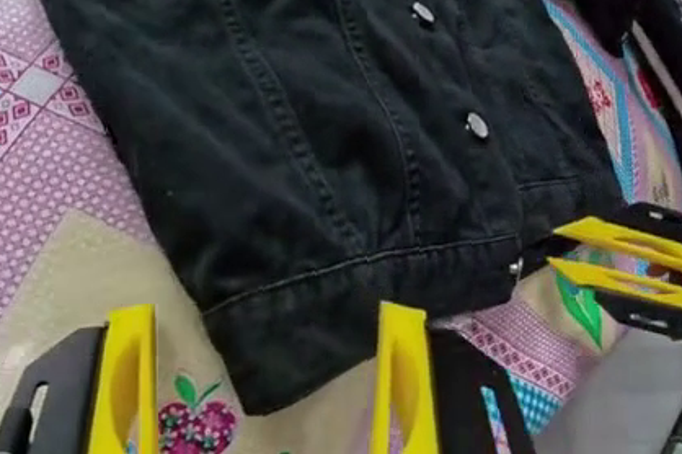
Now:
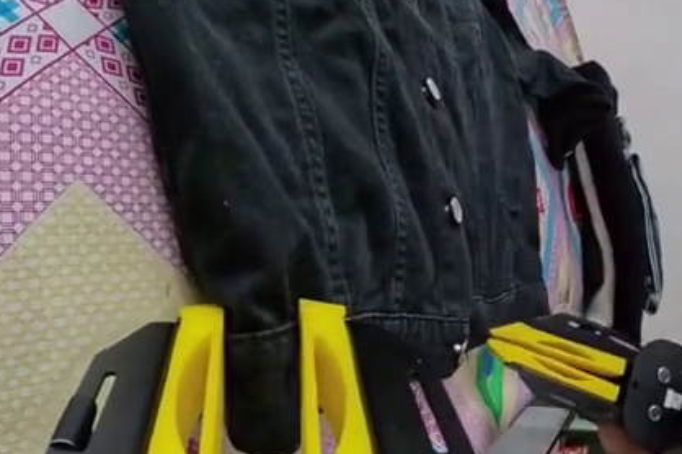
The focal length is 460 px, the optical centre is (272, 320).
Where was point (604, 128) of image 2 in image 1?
[652, 0]
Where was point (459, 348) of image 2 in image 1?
[515, 268]
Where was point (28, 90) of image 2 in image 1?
[14, 152]
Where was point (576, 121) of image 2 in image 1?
[620, 1]
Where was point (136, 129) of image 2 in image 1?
[111, 153]
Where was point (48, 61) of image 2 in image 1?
[24, 124]
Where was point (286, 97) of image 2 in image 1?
[243, 76]
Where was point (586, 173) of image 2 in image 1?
[652, 54]
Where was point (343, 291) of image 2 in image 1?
[353, 234]
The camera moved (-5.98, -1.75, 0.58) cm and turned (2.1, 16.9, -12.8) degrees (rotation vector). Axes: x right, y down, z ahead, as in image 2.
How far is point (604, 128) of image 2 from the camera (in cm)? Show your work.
Same point in image 1: (652, 0)
Lens distortion: too large to triangulate
Estimated depth: about 72.2 cm
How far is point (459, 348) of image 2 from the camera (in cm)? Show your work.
Same point in image 1: (515, 268)
Lens distortion: too large to triangulate
Estimated depth: about 32.2 cm
